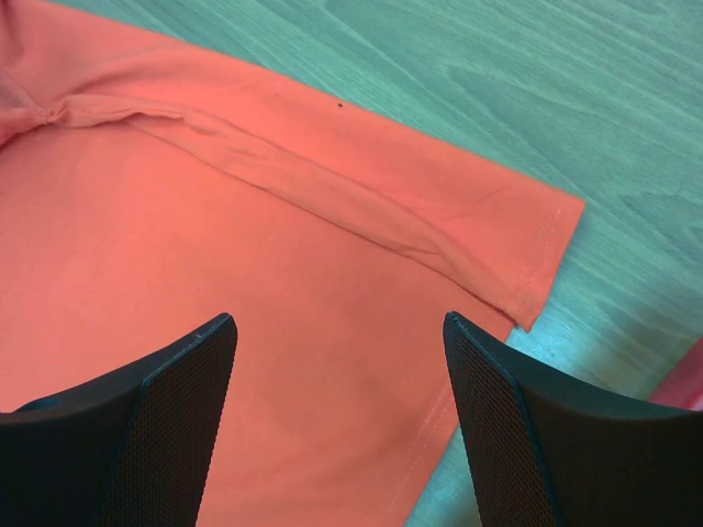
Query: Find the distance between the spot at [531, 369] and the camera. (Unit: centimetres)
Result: 9.3 cm
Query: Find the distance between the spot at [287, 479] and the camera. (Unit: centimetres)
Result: 27.1 cm
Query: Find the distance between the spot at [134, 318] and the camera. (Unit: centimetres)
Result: 30.8 cm
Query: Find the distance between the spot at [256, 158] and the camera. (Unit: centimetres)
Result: 29.4 cm
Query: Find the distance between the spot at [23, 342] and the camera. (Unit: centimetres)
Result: 32.7 cm
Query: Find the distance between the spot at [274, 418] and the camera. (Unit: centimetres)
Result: 27.8 cm
